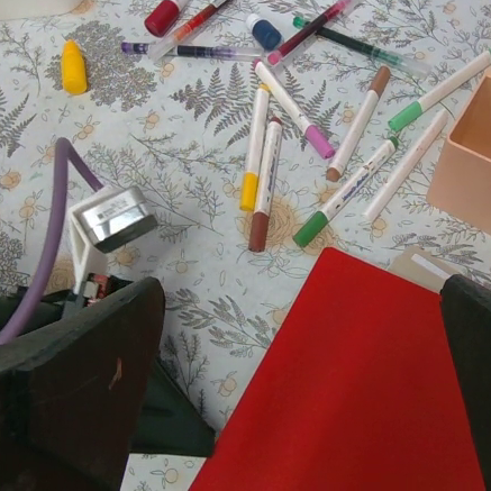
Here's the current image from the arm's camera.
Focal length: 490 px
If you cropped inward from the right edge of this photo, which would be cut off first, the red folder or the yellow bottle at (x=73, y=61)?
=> the red folder
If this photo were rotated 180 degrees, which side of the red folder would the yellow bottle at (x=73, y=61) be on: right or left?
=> right
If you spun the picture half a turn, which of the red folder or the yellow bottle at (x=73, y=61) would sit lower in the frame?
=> the yellow bottle
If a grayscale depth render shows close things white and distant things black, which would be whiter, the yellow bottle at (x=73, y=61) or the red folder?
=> the red folder
